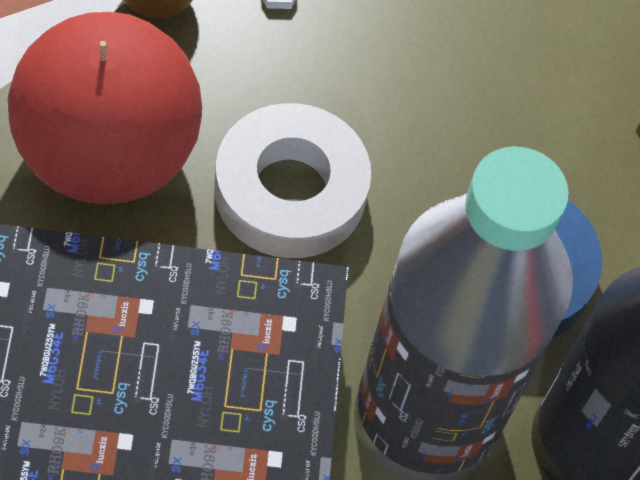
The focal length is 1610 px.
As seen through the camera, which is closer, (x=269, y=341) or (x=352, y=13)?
(x=269, y=341)

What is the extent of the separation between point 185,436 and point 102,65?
0.151 m

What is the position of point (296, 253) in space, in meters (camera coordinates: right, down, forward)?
(-0.010, 0.006, 0.689)

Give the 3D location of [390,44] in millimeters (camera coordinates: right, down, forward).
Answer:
(33, -91, 750)

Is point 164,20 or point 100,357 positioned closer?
point 100,357

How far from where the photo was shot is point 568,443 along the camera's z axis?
62.3 centimetres

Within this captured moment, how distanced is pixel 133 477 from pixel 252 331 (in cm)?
7.6

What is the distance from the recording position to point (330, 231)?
0.679m

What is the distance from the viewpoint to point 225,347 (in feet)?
2.083

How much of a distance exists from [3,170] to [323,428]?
18.9 cm

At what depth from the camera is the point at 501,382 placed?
22.00 inches

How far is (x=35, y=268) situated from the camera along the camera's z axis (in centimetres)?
64.3

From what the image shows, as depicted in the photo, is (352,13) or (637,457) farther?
(352,13)

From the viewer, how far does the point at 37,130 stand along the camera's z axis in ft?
2.115

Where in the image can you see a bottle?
(466,320)

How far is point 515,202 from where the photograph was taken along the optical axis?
0.494m

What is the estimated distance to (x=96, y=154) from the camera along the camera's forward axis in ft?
2.104

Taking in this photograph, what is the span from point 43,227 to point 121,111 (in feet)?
0.257
